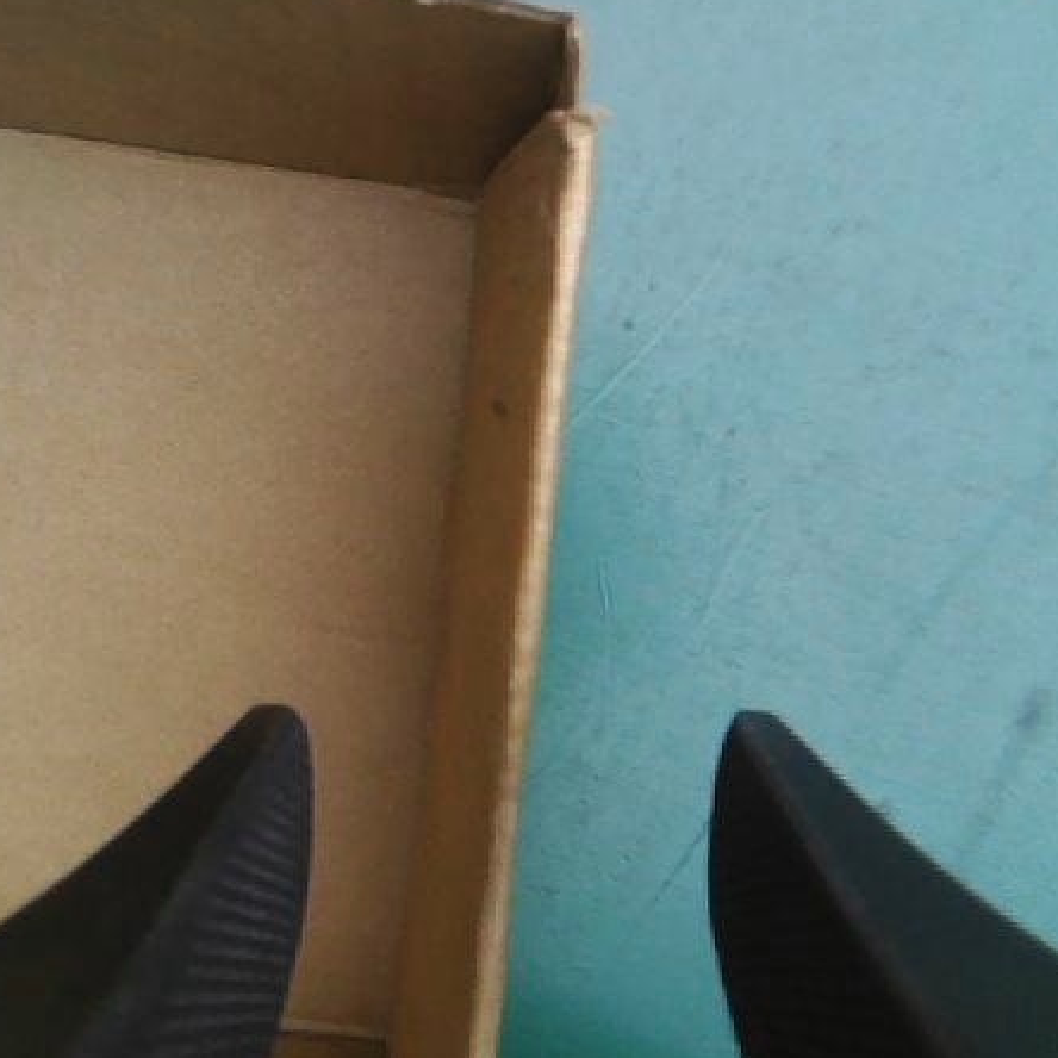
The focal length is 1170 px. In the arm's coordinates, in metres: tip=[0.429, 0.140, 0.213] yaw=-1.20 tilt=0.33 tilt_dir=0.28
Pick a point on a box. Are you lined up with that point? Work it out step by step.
Box: at (160, 282)
Spot straight below the gripper: (486, 614)
Error right in the picture: about -0.067 m
Error up in the picture: about 0.067 m
Picture right, in the arm's axes = (cos(yaw), sin(yaw)) = (cos(-1.20), sin(-1.20)) = (0.362, -0.932)
Picture up, in the arm's axes = (-sin(yaw), cos(yaw)) = (0.932, 0.362)
Move = error right * picture right + error up * picture up = -0.067 * (0.362, -0.932) + 0.067 * (0.932, 0.362) = (0.038, 0.087) m
New position = tip + move = (0.429, 0.140) + (0.038, 0.087) = (0.467, 0.227) m
Distance to move = sqrt(0.038^2 + 0.087^2) = 0.095 m
Lined up (within 0.02 m)? 0.095 >= 0.02, so no
